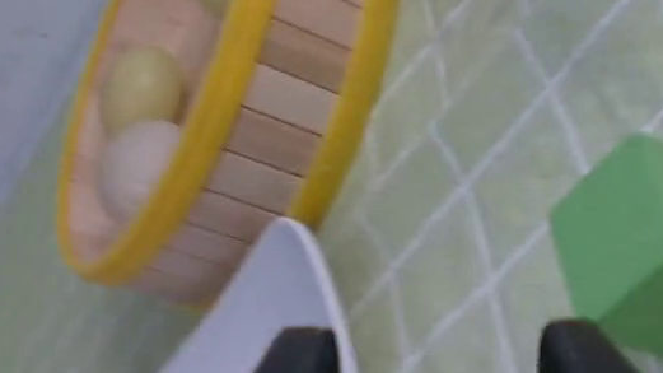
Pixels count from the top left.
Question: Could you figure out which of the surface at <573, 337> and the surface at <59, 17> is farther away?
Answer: surface at <59, 17>

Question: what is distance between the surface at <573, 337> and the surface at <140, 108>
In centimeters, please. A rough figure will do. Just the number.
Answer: 49

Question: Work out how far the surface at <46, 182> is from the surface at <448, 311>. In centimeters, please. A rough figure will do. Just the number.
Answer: 63

